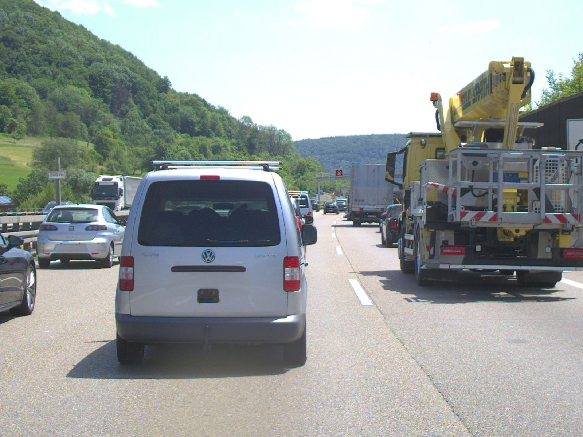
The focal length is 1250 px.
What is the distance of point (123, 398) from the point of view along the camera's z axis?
9.70 m

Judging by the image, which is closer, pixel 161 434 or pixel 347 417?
pixel 161 434

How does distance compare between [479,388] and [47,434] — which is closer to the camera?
[47,434]

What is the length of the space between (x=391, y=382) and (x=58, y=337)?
4.85 metres

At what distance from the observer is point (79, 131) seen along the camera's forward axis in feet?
137

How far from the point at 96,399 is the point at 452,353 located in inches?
166

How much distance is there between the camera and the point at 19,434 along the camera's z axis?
26.7ft

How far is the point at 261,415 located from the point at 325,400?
2.13 ft

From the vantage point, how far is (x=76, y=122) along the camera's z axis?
41863 mm

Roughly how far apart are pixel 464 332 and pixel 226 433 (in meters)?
6.88

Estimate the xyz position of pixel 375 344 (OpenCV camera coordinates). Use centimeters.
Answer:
(90, 134, 1335)

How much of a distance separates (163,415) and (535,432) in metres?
2.64

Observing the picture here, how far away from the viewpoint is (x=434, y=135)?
87.5 ft

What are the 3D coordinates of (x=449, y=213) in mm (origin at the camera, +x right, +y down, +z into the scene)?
(2625, -83, 20792)

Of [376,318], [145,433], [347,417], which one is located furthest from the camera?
[376,318]

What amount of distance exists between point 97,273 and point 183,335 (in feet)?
51.8

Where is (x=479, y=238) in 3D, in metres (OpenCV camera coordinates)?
(3.17, 0.34, 21.03)

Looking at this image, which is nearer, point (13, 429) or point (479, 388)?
point (13, 429)

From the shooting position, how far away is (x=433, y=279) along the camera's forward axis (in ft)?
70.9

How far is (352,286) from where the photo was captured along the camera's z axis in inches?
870

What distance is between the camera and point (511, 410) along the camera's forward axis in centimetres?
915

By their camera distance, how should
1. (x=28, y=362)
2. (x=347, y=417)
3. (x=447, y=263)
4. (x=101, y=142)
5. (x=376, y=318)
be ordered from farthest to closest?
(x=101, y=142)
(x=447, y=263)
(x=376, y=318)
(x=28, y=362)
(x=347, y=417)

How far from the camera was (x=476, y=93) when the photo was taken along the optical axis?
23463 millimetres
